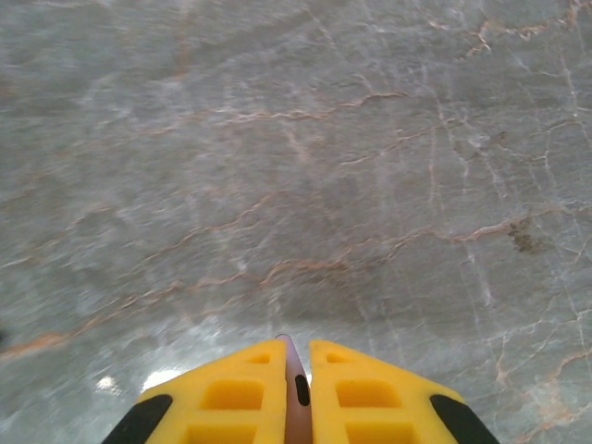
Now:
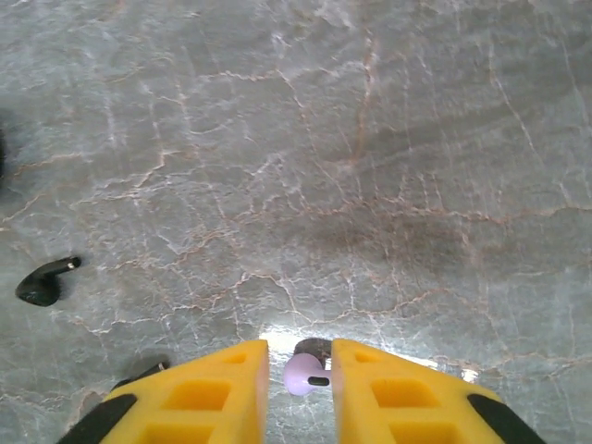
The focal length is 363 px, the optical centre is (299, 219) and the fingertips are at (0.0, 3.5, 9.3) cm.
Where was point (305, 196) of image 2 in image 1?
[135, 118]
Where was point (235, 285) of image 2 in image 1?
[72, 225]
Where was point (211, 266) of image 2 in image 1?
[42, 209]
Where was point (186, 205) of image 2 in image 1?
[8, 146]
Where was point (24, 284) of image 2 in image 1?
out of view
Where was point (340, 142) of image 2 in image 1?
[164, 60]
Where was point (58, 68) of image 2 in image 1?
out of view
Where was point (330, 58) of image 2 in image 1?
out of view
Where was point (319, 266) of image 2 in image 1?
[158, 188]
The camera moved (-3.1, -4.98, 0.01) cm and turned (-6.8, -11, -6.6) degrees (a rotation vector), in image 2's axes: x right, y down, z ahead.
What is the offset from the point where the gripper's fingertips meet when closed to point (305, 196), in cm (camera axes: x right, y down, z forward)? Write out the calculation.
Same point in image 1: (135, 118)
Lens distortion: small
Corrected for the turn = (135, 118) rotated by (6.8, 11, 6.6) degrees = (223, 64)
Shift in y = 64 - 196 = -132 px
Pixels from centre = 64 - 219 = -155 px
Depth = (focal length × move down - pixels from centre × move ahead) / shift = (363 × (-4.98) - (-155) × 0.01) / (-132) = (-1807.74 - (-1.55)) / (-132) = -1806.19 / (-132) = 13.7 cm
Right of the camera = (x - centre x) × depth / focal length = (305 - 299) × 13.7 / 363 = 0.2 cm
Down from the camera = (y - centre y) × depth / focal length = (196 - 219) × 13.7 / 363 = -0.9 cm
From the fingertips = (right, down, depth) - fingertips = (0.2, -0.9, 13.7) - (0.0, 3.5, 9.3) = (0.2, -4.4, 4.4) cm
Between the fingers? no
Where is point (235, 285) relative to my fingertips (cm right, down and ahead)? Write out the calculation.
Same point in image 1: (72, 225)
Lens distortion: small
Corrected for the turn = (72, 225) rotated by (6.8, 11, 6.6) degrees = (161, 163)
Shift in y = 163 - 285 = -122 px
Pixels from centre = 163 - 219 = -56 px
Depth = (focal length × move down - pixels from centre × move ahead) / shift = (363 × (-4.98) - (-56) × 0.01) / (-122) = (-1807.74 - (-0.56)) / (-122) = -1807.18 / (-122) = 14.8 cm
Right of the camera = (x - centre x) × depth / focal length = (235 - 299) × 14.8 / 363 = -2.6 cm
Down from the camera = (y - centre y) × depth / focal length = (285 - 219) × 14.8 / 363 = 2.7 cm
From the fingertips = (right, down, depth) - fingertips = (-2.6, 2.7, 14.8) - (0.0, 3.5, 9.3) = (-2.6, -0.8, 5.5) cm
Between the fingers? no
